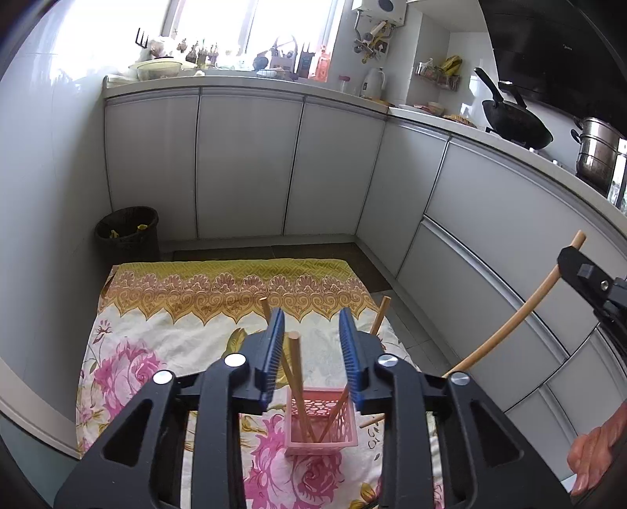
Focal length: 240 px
What depth does the camera see point (x=385, y=386) at? (Unit: m)
Answer:
Close to 0.070 meters.
What's the range from the camera to the floral cloth @ (x=157, y=333)? (Unit: m)
Answer:
0.349 meters from the camera.
Is point (x=260, y=261) further away from the camera than the white cabinets @ (x=247, y=165)? (Y/N)
Answer:
N
Kindly provide the distance between the white cabinets @ (x=247, y=165) and point (x=452, y=296). (Unit: m)
Answer:
Close to 0.915 meters.
